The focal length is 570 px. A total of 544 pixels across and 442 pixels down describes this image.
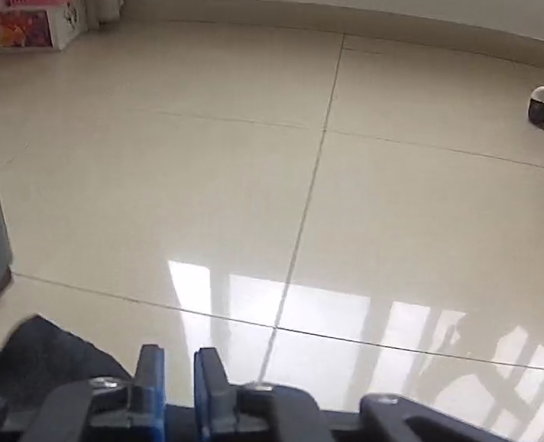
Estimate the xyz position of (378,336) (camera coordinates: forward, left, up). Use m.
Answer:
(0.747, -0.146, -0.153)

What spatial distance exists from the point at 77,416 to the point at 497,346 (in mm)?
755

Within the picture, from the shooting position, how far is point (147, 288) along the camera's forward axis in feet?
2.612

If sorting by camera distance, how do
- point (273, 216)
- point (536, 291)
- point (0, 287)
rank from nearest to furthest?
point (0, 287) → point (536, 291) → point (273, 216)

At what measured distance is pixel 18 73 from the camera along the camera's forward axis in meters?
1.462

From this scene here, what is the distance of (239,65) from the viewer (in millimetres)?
1502

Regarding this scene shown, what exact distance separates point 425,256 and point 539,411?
323 mm

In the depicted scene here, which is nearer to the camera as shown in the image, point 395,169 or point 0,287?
point 0,287

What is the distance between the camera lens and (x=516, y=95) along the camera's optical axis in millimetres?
1462

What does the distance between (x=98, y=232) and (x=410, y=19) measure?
1.274 m

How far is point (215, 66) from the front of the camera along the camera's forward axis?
150.0 centimetres

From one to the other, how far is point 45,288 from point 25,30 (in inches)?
44.01

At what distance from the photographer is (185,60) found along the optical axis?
5.003 feet

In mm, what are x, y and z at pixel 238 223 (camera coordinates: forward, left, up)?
(935, 54, -4)

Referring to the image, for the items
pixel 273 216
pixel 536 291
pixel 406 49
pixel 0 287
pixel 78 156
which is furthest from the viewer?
pixel 406 49

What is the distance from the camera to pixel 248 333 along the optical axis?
0.739m

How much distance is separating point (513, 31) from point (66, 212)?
1.482m

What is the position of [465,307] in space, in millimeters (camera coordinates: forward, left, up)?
(799, -288, -125)

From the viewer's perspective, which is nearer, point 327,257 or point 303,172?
point 327,257

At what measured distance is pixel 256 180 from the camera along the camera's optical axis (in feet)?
3.426

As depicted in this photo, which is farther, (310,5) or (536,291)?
(310,5)

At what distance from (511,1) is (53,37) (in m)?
1.438

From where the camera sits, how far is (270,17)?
1774 mm
